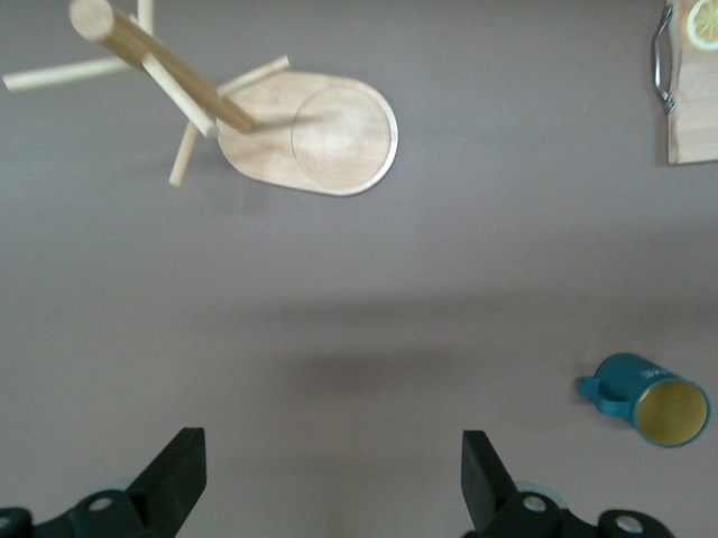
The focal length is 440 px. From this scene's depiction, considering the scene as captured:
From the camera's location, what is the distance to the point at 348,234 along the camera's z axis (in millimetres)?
544

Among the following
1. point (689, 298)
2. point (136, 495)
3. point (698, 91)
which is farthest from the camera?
point (689, 298)

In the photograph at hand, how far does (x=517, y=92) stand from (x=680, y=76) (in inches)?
7.10

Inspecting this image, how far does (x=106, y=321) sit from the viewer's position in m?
0.57

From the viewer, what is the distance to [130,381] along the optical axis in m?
0.58

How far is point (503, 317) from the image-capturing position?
55.2 cm

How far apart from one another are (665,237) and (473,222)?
0.24m

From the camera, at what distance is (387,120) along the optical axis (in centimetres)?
51.6

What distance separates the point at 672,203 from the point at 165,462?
2.004 ft

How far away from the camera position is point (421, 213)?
21.18 inches

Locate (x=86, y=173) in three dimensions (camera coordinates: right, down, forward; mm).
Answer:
(-347, -127, 543)

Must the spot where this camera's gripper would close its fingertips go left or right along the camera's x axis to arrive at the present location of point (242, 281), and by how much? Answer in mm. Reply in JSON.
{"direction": "left", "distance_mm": 142}

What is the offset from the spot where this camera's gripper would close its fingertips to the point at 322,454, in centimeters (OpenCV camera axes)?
(-4.3, 18.1, 41.8)

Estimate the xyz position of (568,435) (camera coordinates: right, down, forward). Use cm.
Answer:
(27.2, 21.4, 57.1)

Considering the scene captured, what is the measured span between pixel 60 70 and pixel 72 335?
15.80 inches

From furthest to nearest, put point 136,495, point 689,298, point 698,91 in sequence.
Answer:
point 689,298 > point 698,91 > point 136,495

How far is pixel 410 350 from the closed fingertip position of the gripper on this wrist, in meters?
0.41

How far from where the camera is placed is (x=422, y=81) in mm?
518

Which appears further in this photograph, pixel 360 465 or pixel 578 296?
pixel 360 465

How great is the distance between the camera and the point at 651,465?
574mm

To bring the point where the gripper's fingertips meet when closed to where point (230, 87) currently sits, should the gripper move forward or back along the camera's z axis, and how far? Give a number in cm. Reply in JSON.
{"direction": "forward", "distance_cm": 24.6}

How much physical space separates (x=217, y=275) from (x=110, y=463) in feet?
1.01

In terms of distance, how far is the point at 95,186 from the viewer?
0.55 meters

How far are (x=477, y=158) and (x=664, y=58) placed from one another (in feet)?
0.78

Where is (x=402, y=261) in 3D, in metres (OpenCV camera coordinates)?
(0.050, -0.015, 0.546)

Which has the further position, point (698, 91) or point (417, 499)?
point (417, 499)

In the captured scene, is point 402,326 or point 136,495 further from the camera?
point 402,326
